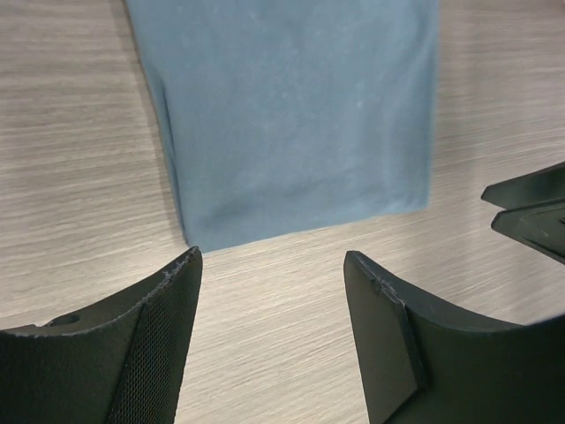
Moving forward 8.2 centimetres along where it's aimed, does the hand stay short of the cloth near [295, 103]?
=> Yes.
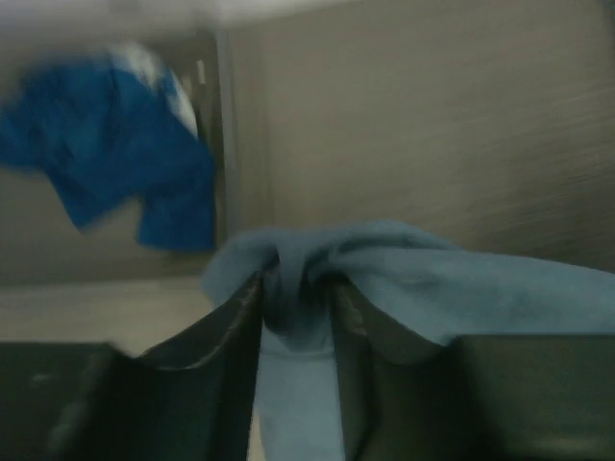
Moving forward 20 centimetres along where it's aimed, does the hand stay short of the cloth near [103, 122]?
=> Yes.
